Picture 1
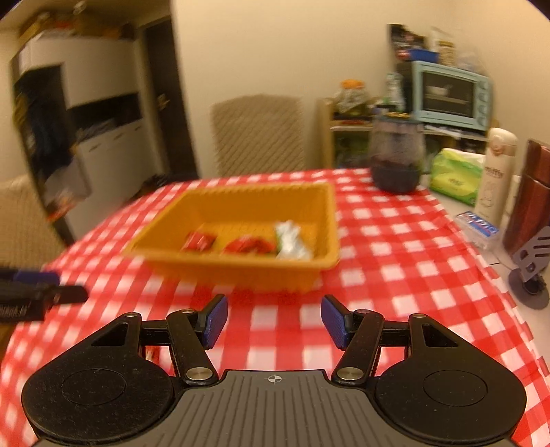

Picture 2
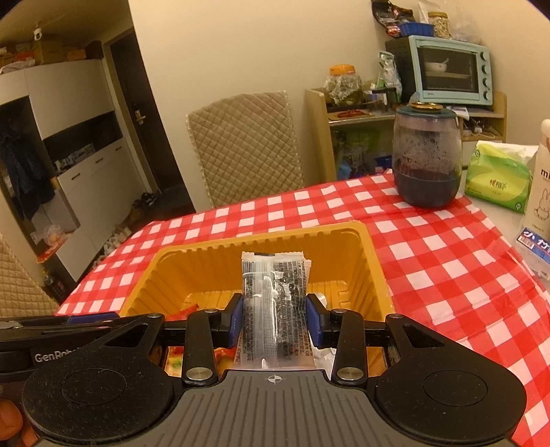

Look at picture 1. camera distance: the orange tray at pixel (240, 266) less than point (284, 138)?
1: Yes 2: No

1

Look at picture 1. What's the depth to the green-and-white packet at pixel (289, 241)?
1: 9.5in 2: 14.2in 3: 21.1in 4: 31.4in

2

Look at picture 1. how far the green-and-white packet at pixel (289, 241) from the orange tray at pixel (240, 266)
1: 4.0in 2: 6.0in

1

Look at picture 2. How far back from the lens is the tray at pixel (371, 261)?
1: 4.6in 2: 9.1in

2

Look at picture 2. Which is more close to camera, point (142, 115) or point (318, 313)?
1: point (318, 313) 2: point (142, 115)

1

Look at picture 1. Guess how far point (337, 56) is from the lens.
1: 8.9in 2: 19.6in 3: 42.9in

3

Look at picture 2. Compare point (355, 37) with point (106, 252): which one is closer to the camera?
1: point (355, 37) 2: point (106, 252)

1

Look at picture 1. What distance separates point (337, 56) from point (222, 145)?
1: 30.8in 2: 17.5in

1

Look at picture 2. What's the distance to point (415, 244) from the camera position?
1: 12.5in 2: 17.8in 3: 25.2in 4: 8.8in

1

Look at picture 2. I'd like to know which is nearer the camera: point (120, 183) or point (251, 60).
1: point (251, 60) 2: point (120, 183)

1

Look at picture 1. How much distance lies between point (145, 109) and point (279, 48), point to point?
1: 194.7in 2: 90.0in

2

